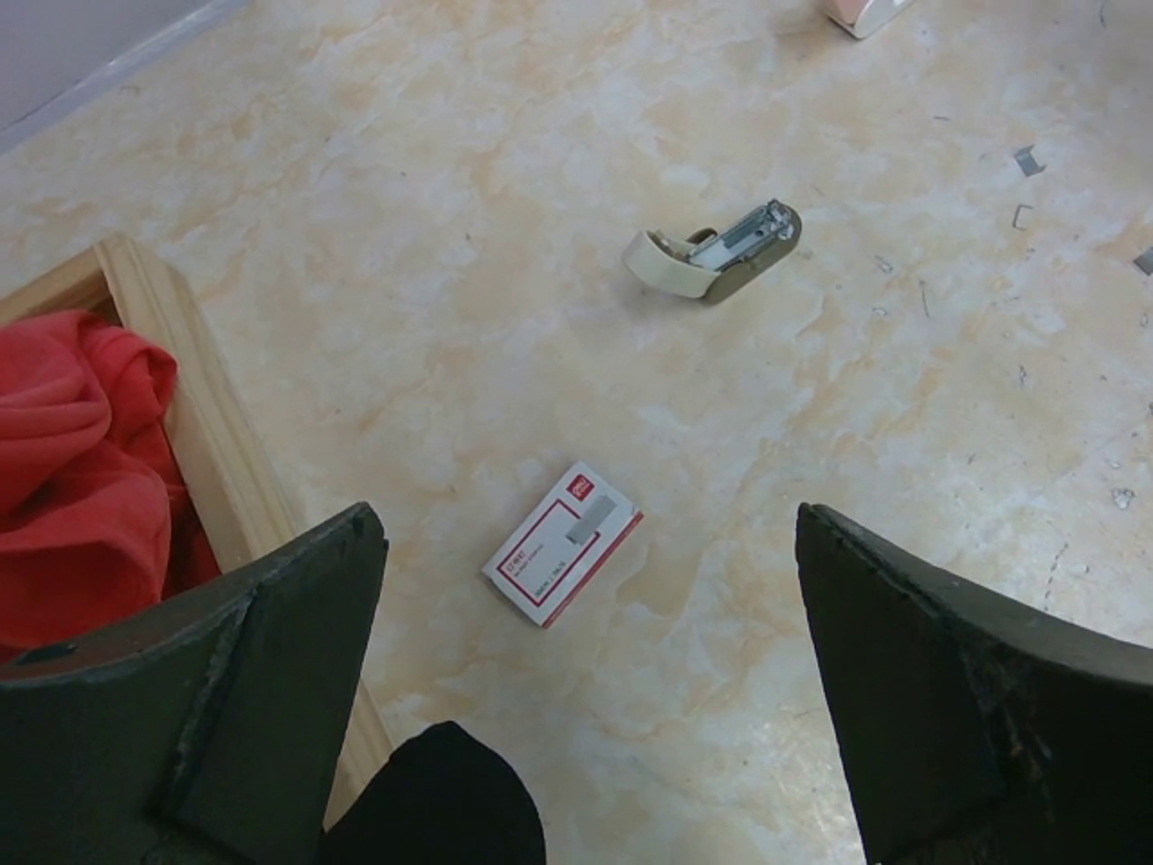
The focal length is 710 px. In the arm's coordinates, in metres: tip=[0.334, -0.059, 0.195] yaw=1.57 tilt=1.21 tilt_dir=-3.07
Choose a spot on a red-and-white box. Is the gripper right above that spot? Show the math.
Red-and-white box: at (582, 521)
Where the gripper would land: (668, 605)
Offset right in the image ≈ -0.036 m
Offset up in the image ≈ 0.037 m
Image right, in the arm's axes = (cos(yaw), sin(yaw)) = (cos(1.57), sin(1.57)) = (0.001, 1.000)
Image up, in the arm's axes = (-sin(yaw), cos(yaw)) = (-1.000, 0.001)
Move = offset right · image right + offset up · image up = -0.036 · (0.001, 1.000) + 0.037 · (-1.000, 0.001) = (-0.037, -0.036) m
New position = tip + move = (0.334, -0.059) + (-0.037, -0.036) = (0.297, -0.095) m
Length of the move = √((-0.037)² + (-0.036)²) = 0.052 m
Lined up (within 0.02 m)? 0.052 ≥ 0.02, so no
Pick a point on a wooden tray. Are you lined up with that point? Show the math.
Wooden tray: at (118, 280)
Where the gripper would land: (668, 605)
Offset right in the image ≈ -0.260 m
Offset up in the image ≈ 0.154 m
Image right, in the arm's axes = (cos(yaw), sin(yaw)) = (cos(1.57), sin(1.57)) = (0.001, 1.000)
Image up, in the arm's axes = (-sin(yaw), cos(yaw)) = (-1.000, 0.001)
Move = offset right · image right + offset up · image up = -0.260 · (0.001, 1.000) + 0.154 · (-1.000, 0.001) = (-0.154, -0.260) m
New position = tip + move = (0.334, -0.059) + (-0.154, -0.260) = (0.180, -0.319) m
Length of the move = √((-0.154)² + (-0.260)²) = 0.302 m
Lined up (within 0.02 m)? 0.302 ≥ 0.02, so no
